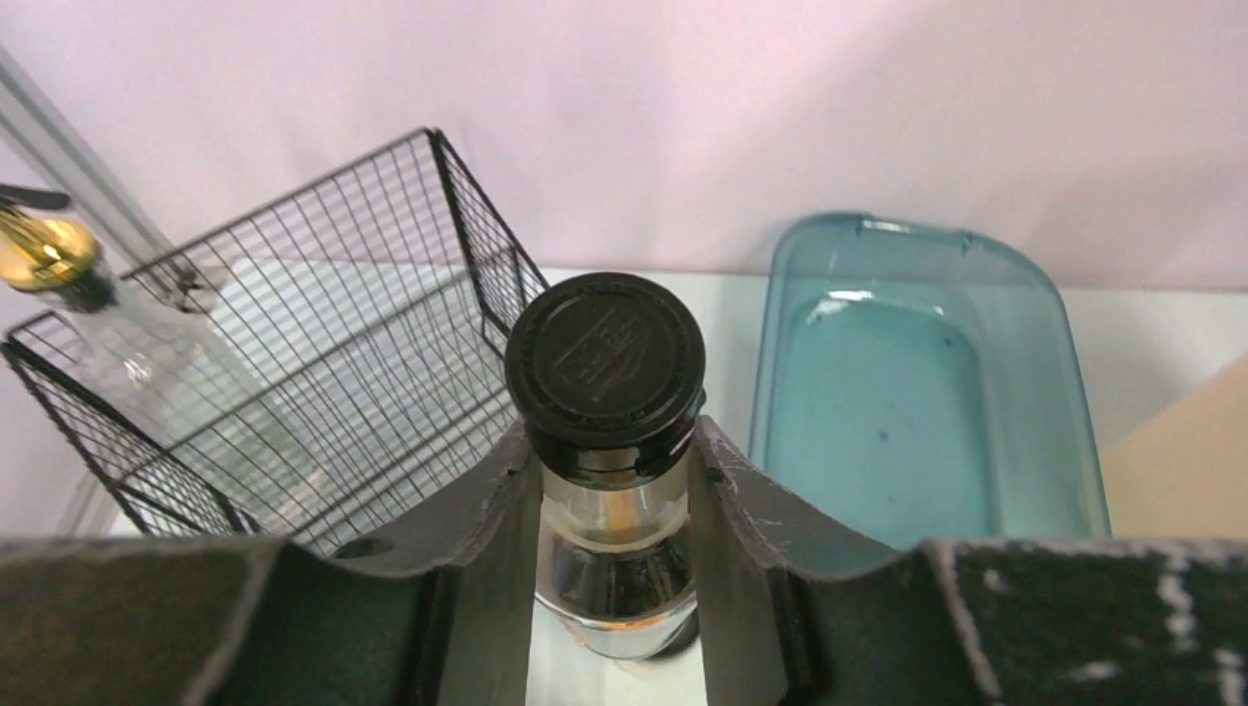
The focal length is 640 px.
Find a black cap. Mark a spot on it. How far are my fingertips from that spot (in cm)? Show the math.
Where the fingertips would meet: at (621, 435), depth ≈ 14.9 cm
Black cap: at (604, 344), depth ≈ 10.2 cm
Ahead = object depth - fingertip depth = 10.2 - 14.9 = -4.7 cm
Right of the fingertips ≈ -0.2 cm
Down from the fingertips ≈ -2.0 cm
Distance = √(ahead² + right² + down²) = √((-4.7)² + (-0.2)² + (-2.0)²) = 5.1 cm
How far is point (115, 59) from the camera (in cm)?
46.2
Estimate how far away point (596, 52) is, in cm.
45.4
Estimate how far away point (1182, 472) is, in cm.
41.9
